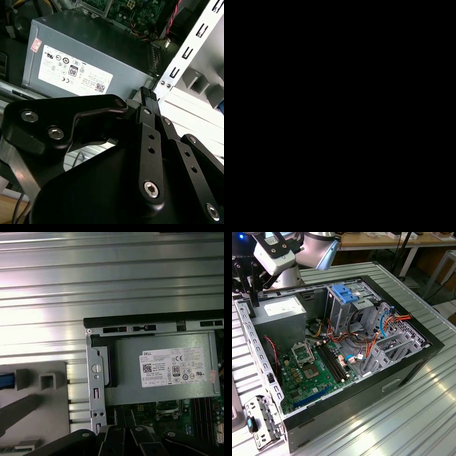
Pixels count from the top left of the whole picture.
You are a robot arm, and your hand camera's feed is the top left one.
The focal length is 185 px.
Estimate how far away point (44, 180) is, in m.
0.064
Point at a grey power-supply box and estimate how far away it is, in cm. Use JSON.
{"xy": [88, 70], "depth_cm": 20.3}
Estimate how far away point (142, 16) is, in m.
0.294
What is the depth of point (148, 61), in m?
0.238
